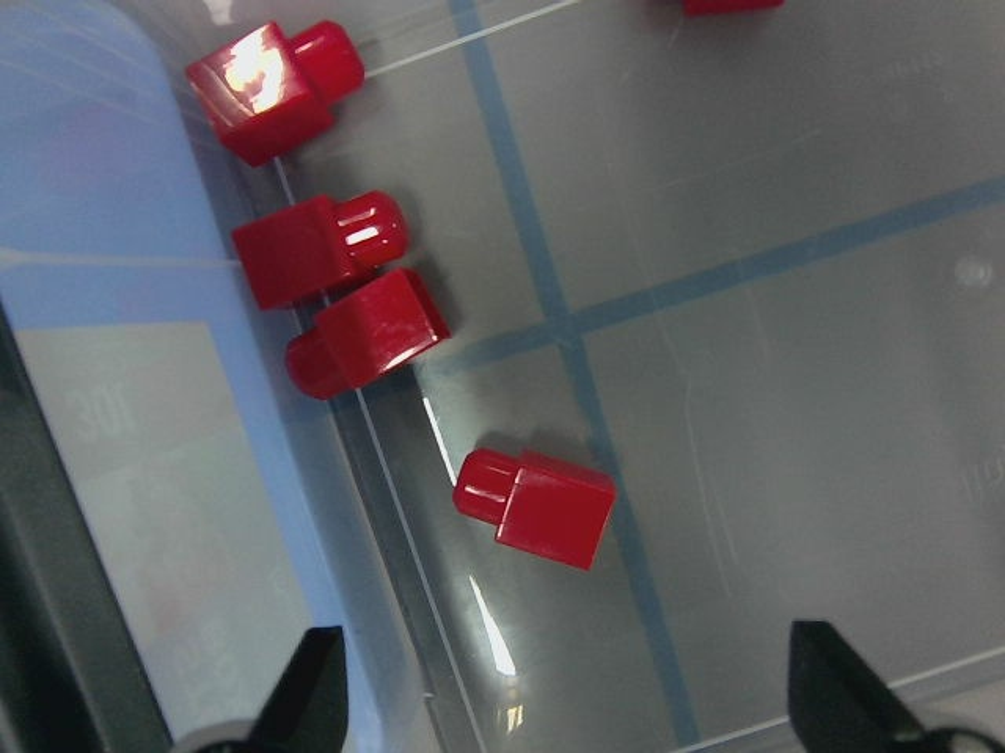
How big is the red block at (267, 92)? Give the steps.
Actual size ≈ 5.7 cm
Opposite edges: (210, 123), (352, 47)
Size in the image = √((352 − 210)² + (123 − 47)²) = 161 px
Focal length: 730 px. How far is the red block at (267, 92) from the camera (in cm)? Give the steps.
Depth = focal length × actual size / size in the image = 730 × 5.7 / 161 = 25.8 cm
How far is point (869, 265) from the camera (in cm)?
28.7
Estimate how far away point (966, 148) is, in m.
0.282
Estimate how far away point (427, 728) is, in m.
0.307
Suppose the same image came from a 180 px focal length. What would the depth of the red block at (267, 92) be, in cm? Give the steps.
Depth = focal length × actual size / size in the image = 180 × 5.7 / 161 = 6.4 cm
